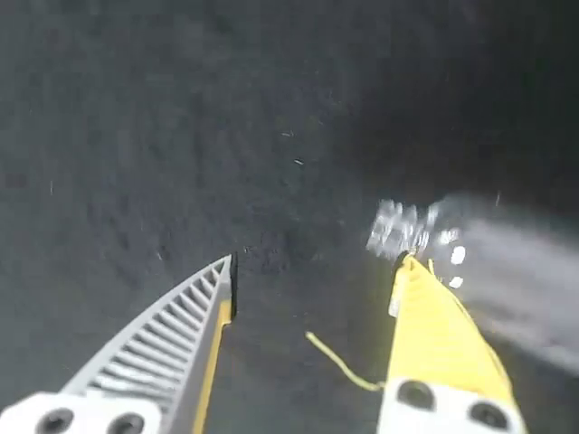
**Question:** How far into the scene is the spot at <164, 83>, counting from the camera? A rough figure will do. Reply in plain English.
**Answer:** 7 inches or so.

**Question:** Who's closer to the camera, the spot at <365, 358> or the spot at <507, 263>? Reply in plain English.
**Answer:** The spot at <507, 263> sits closer.

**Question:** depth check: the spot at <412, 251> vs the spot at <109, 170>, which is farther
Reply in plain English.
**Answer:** The more distant is the spot at <109, 170>.

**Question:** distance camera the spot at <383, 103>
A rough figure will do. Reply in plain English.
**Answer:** Estimated at 6 inches.

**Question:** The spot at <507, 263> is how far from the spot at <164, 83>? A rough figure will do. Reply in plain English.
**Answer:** That's roughly 6 inches.

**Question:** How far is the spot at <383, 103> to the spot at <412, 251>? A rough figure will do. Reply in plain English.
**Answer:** That's roughly 2 inches.

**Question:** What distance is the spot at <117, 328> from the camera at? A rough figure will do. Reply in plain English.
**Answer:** Looks like 9 inches.

